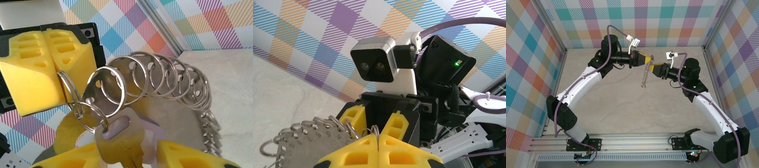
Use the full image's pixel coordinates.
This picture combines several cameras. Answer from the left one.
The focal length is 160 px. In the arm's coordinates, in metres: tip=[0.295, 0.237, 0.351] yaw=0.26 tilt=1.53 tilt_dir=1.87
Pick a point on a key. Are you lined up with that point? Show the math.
Key: pixel (123, 146)
Where the gripper would land, going straight down: (131, 148)
Error right in the picture ~ 0.004 m
Error up in the picture ~ -0.009 m
Picture right, in the arm's axes = (cos(yaw), sin(yaw)) = (cos(0.26), sin(0.26)) = (0.966, 0.257)
Picture up, in the arm's axes = (-sin(yaw), cos(yaw)) = (-0.257, 0.966)
Move = error right * picture right + error up * picture up = 0.004 * (0.966, 0.257) + (-0.009) * (-0.257, 0.966) = (0.006, -0.008) m
Goal = tip + move = (0.295, 0.237) + (0.006, -0.008) = (0.301, 0.229) m
Distance to move = sqrt(0.006**2 + (-0.008)**2) = 0.010 m
Lined up (within 0.02 m)? 0.010 < 0.02, so yes
